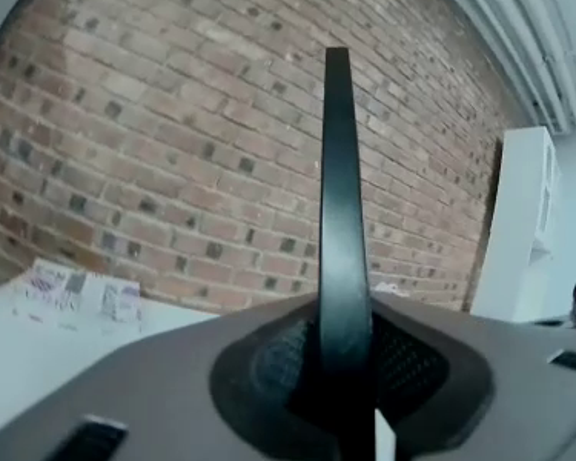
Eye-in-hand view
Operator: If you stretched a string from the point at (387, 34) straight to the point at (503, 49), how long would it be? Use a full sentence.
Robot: The straight-line distance between the point at (387, 34) and the point at (503, 49) is 127 cm.
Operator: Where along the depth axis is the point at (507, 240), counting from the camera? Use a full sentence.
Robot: Seen from the camera, the point at (507, 240) lies at a depth of 90 cm.
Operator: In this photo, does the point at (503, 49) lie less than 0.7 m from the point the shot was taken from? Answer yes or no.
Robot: no
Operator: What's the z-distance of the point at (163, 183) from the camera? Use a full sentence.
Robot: Relative to the camera, the point at (163, 183) sits at a depth of 55 cm.
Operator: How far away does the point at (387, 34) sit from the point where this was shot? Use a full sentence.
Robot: In camera coordinates, the point at (387, 34) has a depth of 63 cm.
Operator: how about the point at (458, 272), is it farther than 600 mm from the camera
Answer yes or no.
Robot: yes
